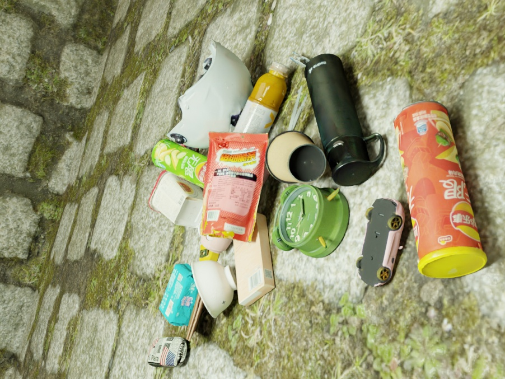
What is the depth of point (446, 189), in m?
0.586
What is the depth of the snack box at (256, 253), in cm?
96.4
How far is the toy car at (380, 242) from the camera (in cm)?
69.5
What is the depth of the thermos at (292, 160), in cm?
84.4
